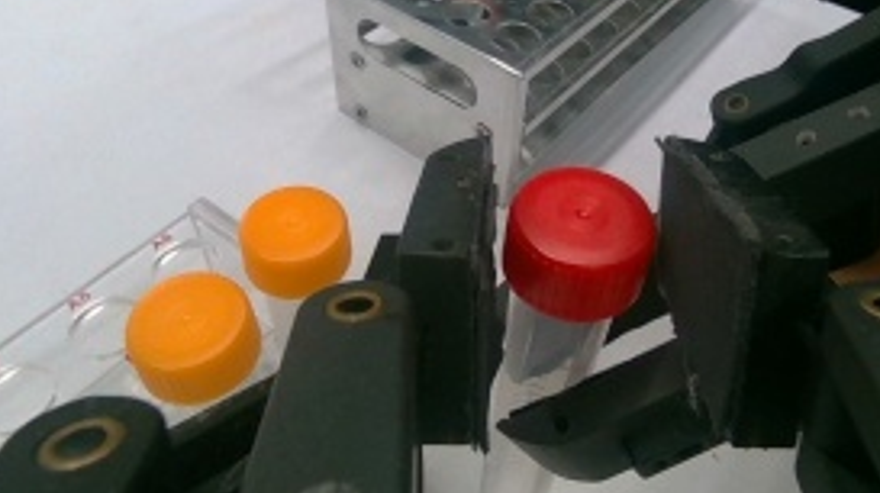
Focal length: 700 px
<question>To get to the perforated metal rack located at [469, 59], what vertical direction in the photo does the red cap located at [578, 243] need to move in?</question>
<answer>up</answer>
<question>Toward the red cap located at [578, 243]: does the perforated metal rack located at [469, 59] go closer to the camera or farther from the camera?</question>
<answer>closer</answer>
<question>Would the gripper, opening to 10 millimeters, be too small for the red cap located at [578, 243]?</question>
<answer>yep</answer>
